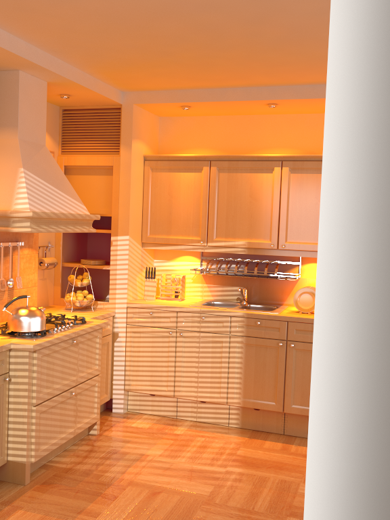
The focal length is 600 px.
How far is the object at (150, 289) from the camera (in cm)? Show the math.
Edges: (150, 278), (149, 300)
Real size ~ 19.3 cm
Apparent size = sqrt((150 - 149)**2 + (300 - 278)**2) = 22 px
Depth = focal length * real size / apparent size = 600 * 19.3 / 22 = 526.4 cm
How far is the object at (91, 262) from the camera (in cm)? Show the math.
Edges: (80, 261), (106, 262)
Real size ~ 22.6 cm
Apparent size = sqrt((106 - 80)**2 + (262 - 261)**2) = 26 px
Depth = focal length * real size / apparent size = 600 * 22.6 / 26 = 521.5 cm
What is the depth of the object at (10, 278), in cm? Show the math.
Edges: (12, 244), (9, 288)
Real size ~ 31.2 cm
Apparent size = sqrt((12 - 9)**2 + (288 - 244)**2) = 44 px
Depth = focal length * real size / apparent size = 600 * 31.2 / 44 = 425.5 cm
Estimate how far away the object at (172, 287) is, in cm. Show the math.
Edges: (172, 274), (172, 299)
Real size ~ 22.6 cm
Apparent size = 299 - 274 = 25 px
Depth = focal length * real size / apparent size = 600 * 22.6 / 25 = 542.4 cm
